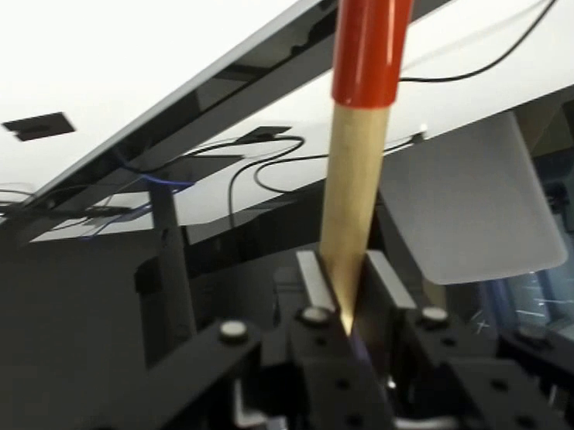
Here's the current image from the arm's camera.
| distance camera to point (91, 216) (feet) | 4.4 |
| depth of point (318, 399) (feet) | 0.3 |
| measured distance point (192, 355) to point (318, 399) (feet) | 0.1 |
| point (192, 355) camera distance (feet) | 0.4 |
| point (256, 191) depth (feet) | 5.2 |
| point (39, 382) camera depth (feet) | 5.2 |
